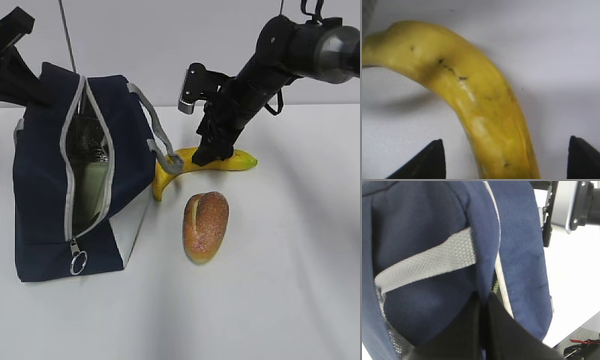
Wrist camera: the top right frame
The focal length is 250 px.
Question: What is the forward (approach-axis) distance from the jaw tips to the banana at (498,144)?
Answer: 0.8cm ahead.

